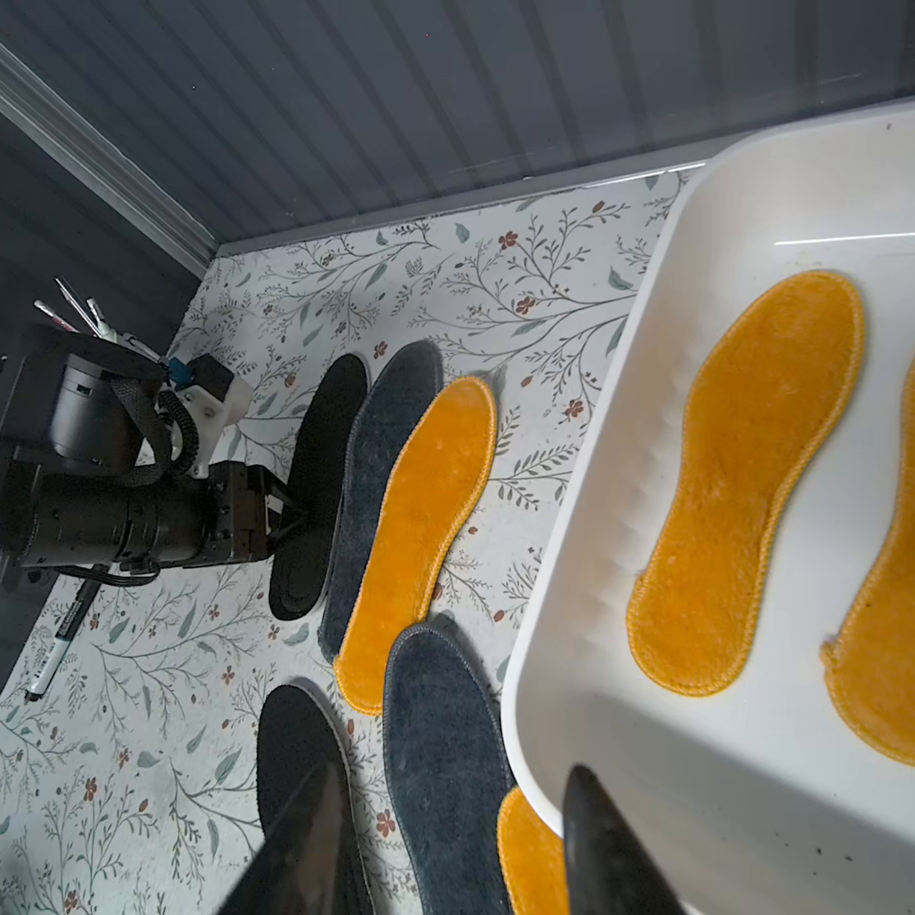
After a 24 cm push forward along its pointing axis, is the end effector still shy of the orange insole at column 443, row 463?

Yep

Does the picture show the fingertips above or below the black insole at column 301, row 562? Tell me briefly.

In the picture, the fingertips are below the black insole at column 301, row 562.

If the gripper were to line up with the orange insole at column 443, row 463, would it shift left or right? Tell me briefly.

For the orange insole at column 443, row 463, it's left.

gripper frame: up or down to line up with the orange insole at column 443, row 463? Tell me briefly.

Move the gripper down.

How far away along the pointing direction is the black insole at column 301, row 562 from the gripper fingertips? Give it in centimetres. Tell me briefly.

The black insole at column 301, row 562 is 31.6 cm ahead.

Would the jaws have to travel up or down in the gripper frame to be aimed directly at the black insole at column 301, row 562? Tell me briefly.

It's down.

